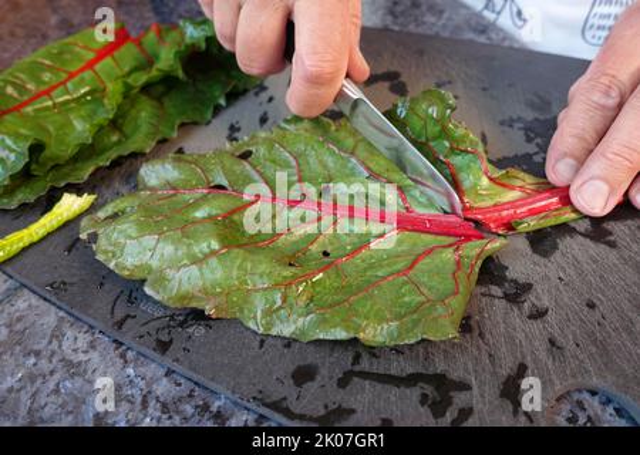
Distance from camera to the kitchen knife: does it exceed 70 centimeters? True or false?
Answer:
False.
Which is closer to the camera if you compare the green chard leaf @ (306, 246) and the surface at (121, 132)?
Answer:
The green chard leaf @ (306, 246).
Tell me the distance from the camera to the surface at (536, 276).
Answer:
~45.8 centimeters.
What is the true 3D distance from the kitchen knife @ (390, 141) to the green chard leaf @ (306, 246)?
Answer:
~6.9 centimeters.
How much distance separates the camera from the surface at (306, 150)?
Answer:
~49.7 centimeters.
Find the distance between the surface at (73, 145) and the camera.
Answer:
~51.5 centimeters.
